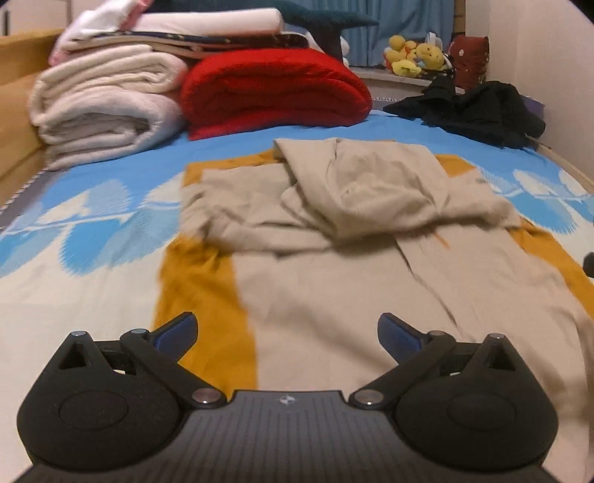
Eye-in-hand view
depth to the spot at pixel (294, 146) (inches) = 15.9
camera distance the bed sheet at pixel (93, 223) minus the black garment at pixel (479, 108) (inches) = -14.7
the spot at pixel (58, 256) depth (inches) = 13.9
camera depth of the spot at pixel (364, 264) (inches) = 12.2
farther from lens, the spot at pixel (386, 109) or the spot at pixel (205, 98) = spot at pixel (386, 109)
